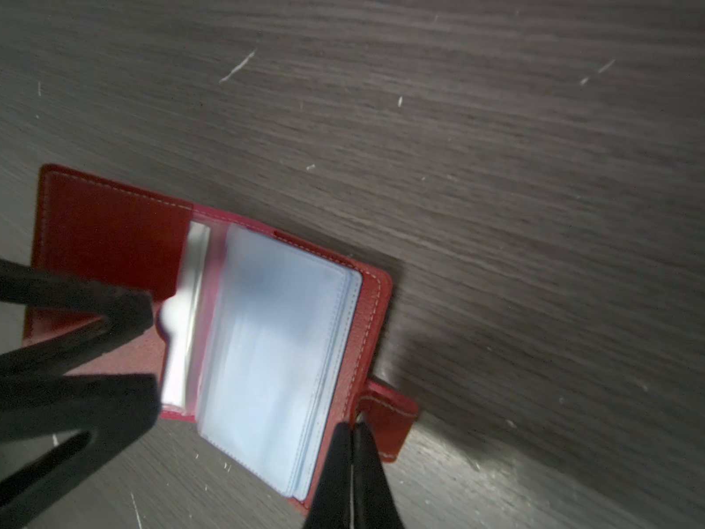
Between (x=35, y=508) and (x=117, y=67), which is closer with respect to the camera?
(x=35, y=508)

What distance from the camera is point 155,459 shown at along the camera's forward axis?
183 millimetres

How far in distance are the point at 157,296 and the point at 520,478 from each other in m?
0.15

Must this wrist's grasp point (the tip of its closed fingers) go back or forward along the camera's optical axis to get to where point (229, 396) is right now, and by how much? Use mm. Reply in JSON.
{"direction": "forward", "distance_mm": 31}

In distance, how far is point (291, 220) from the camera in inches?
5.09

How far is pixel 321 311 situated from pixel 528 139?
8.5 cm

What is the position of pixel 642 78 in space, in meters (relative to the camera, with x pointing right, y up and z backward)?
(0.078, 0.047, -0.076)

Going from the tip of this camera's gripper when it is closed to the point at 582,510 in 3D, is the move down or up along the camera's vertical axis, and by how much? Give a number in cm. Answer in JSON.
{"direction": "down", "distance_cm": 2.0}

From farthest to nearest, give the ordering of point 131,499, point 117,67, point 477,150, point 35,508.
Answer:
point 131,499 → point 117,67 → point 477,150 → point 35,508

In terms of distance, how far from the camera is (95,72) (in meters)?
0.19

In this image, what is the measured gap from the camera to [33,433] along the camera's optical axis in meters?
0.07

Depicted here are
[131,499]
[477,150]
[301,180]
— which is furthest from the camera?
[131,499]

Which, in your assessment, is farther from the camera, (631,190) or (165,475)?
(165,475)

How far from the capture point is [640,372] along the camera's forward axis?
0.08 metres

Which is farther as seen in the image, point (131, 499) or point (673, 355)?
point (131, 499)

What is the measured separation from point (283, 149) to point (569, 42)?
4.07 inches

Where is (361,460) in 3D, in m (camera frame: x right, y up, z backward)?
(0.002, -0.046, -0.075)

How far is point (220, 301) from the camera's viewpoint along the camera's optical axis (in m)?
0.12

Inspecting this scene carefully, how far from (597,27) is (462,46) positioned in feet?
0.12

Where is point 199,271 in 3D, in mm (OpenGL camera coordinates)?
(-61, -3, -122)

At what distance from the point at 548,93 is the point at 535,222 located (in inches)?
1.40

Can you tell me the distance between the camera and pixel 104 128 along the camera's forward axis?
0.608ft

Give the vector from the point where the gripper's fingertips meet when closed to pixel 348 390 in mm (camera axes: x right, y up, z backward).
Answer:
(-6, 9, -11)

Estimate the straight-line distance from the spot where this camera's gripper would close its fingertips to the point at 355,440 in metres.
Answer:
0.01

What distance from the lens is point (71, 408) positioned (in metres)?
0.07

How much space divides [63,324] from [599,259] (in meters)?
0.17

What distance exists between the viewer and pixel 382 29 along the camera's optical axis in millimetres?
107
